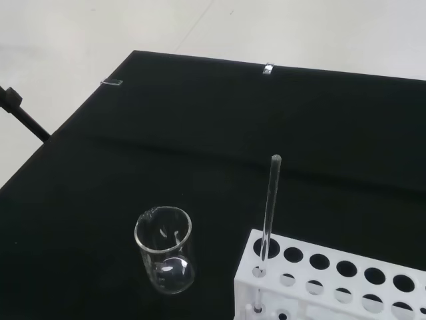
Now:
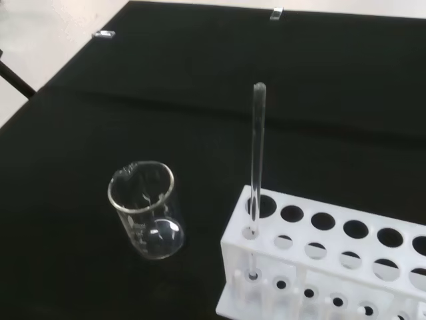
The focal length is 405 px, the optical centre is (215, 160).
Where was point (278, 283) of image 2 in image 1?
[280, 315]
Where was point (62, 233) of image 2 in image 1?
[83, 270]
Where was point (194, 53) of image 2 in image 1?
[196, 102]
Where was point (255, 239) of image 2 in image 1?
[263, 277]
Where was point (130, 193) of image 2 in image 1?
[150, 235]
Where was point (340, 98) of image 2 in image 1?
[327, 148]
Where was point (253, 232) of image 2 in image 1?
[261, 271]
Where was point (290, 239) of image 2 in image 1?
[293, 277]
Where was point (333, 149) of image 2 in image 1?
[323, 194]
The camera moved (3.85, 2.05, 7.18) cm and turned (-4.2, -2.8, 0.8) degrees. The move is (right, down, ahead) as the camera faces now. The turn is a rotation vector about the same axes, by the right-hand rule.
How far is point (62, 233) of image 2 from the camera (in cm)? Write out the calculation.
In image 1: (83, 270)
Lens distortion: small
Without the rotation = (83, 270) rotated by (4.2, 2.8, -0.8) degrees = (108, 239)
Parallax in x = 108 - 62 = 46 px
Pixels from centre = 108 - 215 = -107 px
Depth = (focal length · move right - pixels from centre · move ahead) / parallax = (405 · 3.85 - (-107) · 7.18) / 46 = (1559.25 - (-768.26)) / 46 = 2327.51 / 46 = 50.6 cm
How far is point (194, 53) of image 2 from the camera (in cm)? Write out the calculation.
In image 1: (196, 102)
Lens distortion: small
Without the rotation = (196, 102) rotated by (4.2, 2.8, -0.8) degrees = (215, 72)
Parallax in x = 215 - 194 = 21 px
Pixels from centre = 215 - 215 = 0 px
Depth = (focal length · move right - pixels from centre · move ahead) / parallax = (405 · 3.85 - 0 · 7.18) / 21 = (1559.25 - 0) / 21 = 1559.25 / 21 = 74.2 cm
